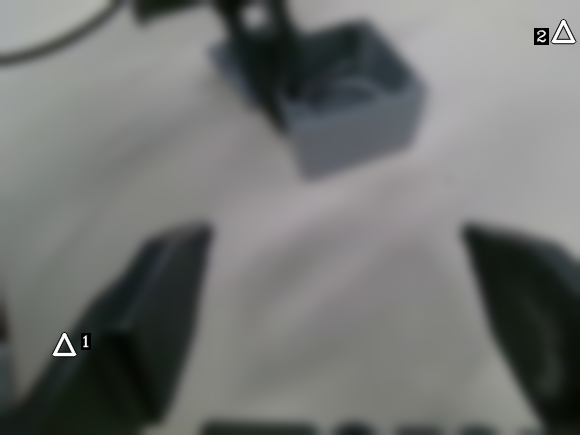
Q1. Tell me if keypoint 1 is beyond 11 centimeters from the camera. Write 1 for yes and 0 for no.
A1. 0

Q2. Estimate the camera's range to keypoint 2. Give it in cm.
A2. 24.9

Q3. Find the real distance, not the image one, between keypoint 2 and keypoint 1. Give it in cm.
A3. 33.4

